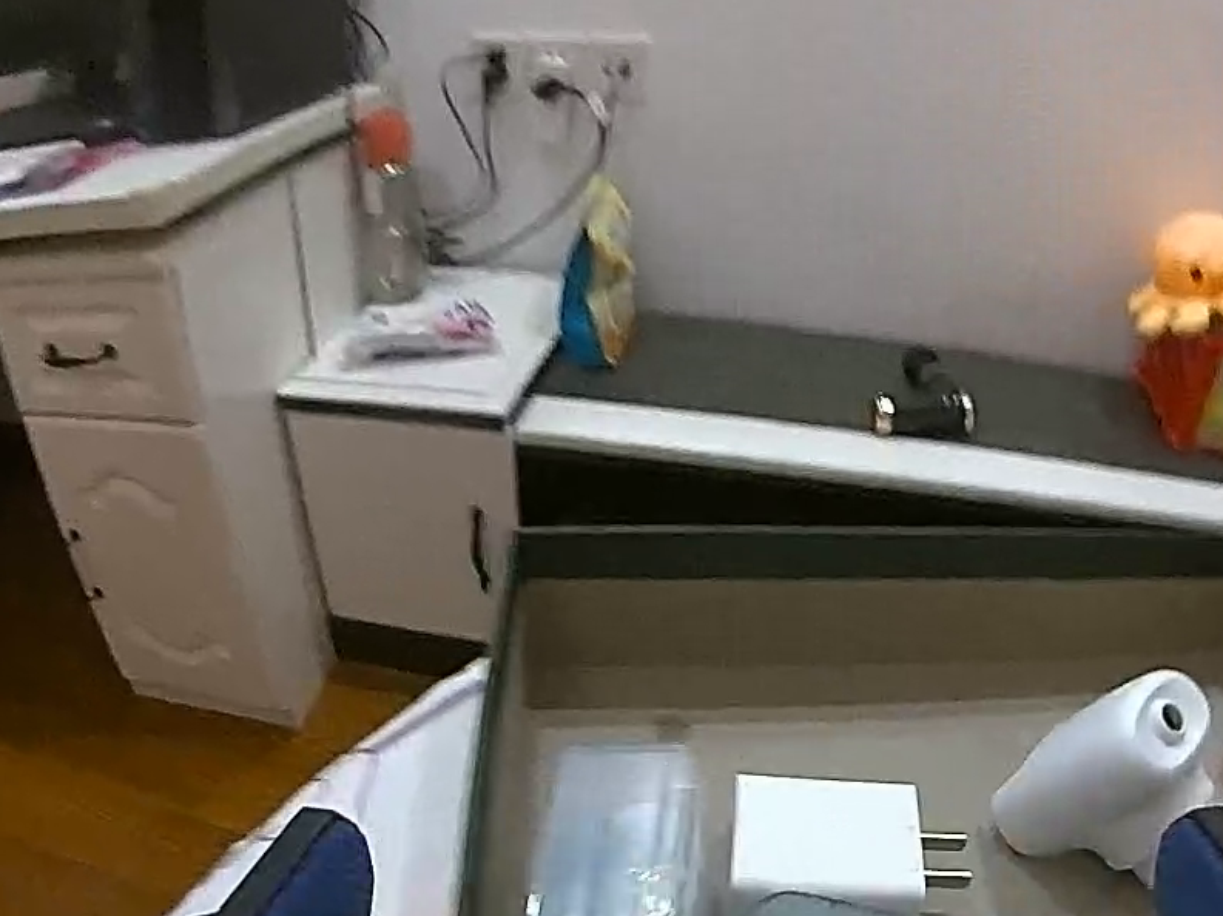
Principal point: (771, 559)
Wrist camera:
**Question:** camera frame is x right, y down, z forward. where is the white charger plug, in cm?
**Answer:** (1.9, 7.7, 23.5)

